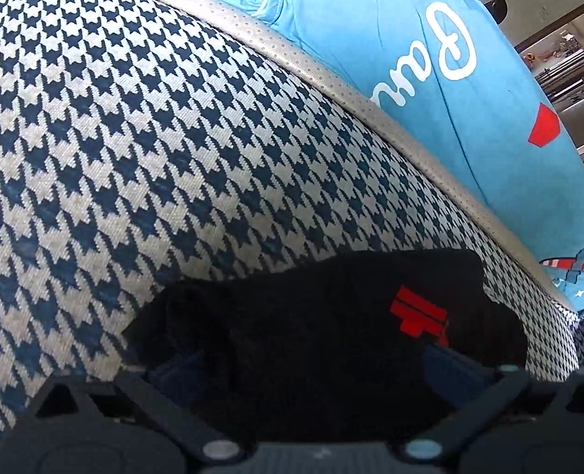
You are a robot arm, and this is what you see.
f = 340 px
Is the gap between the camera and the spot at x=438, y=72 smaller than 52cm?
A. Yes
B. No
A
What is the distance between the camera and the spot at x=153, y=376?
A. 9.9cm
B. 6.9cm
A
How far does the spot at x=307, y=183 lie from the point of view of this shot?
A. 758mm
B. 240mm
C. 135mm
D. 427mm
B
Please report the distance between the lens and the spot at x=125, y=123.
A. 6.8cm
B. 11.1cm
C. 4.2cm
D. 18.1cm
D
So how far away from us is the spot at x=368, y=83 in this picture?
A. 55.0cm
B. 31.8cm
B
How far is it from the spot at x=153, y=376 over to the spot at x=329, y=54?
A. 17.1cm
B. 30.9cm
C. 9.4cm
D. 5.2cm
B
